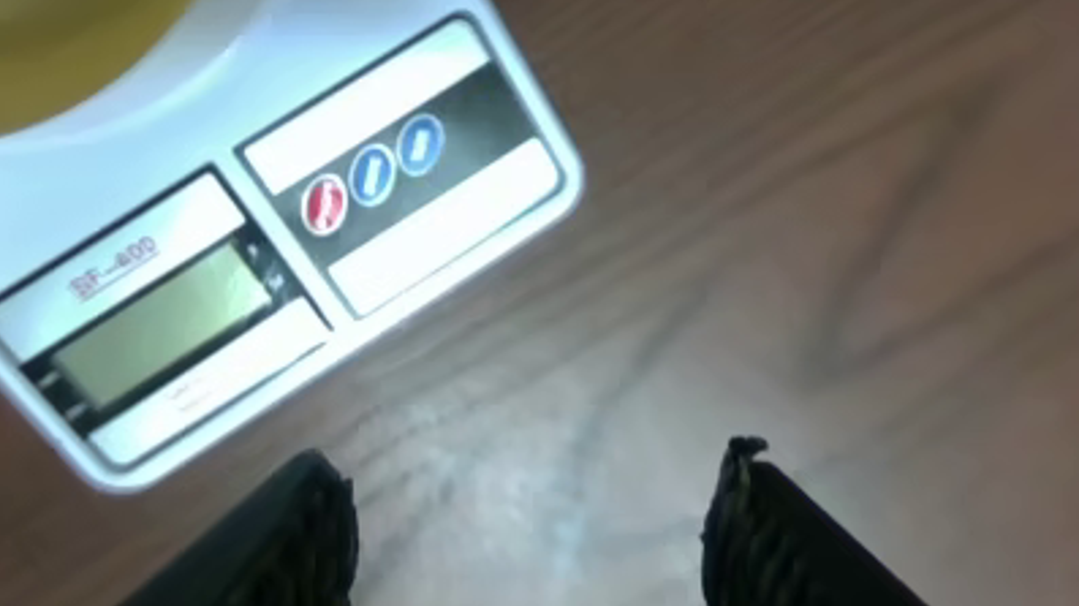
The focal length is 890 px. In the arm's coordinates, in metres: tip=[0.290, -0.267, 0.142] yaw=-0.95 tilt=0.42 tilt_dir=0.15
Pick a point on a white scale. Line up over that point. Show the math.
White scale: at (161, 251)
Where the gripper would land: (428, 279)
Gap right in the image ≈ -0.066 m
Gap up in the image ≈ 0.009 m
Image right, in the arm's axes = (cos(yaw), sin(yaw)) = (cos(-0.95), sin(-0.95)) = (0.582, -0.813)
Image up, in the arm's axes = (-sin(yaw), cos(yaw)) = (0.813, 0.582)
Move = gap right · image right + gap up · image up = -0.066 · (0.582, -0.813) + 0.009 · (0.813, 0.582) = (-0.031, 0.059) m
New position = tip + move = (0.290, -0.267) + (-0.031, 0.059) = (0.259, -0.208) m
Length of the move = √((-0.031)² + 0.059²) = 0.067 m
Lined up to begin with (within 0.02 m)? 0.067 ≥ 0.02, so no
